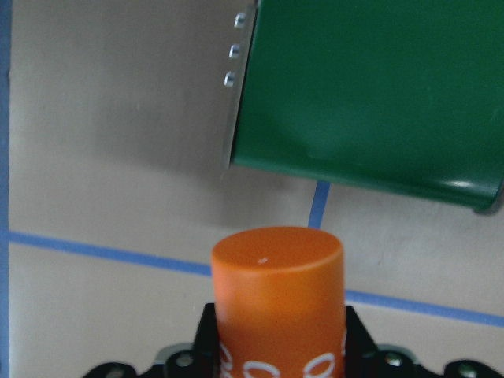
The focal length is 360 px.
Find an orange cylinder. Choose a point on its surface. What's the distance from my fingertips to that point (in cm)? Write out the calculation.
Where the fingertips would meet: at (282, 321), depth ≈ 16.0 cm
Orange cylinder: at (279, 275), depth ≈ 11.1 cm
Forward = object depth − fingertip depth = 11.1 − 16.0 = -4.9 cm
Right of the fingertips ≈ -0.5 cm
Down from the fingertips ≈ -3.2 cm
Straight-line distance = √(forward² + right² + down²) = √((-4.9)² + (-0.5)² + (-3.2)²) = 5.9 cm
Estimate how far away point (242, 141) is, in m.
0.194
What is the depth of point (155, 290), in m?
0.296
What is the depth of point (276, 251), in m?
0.124
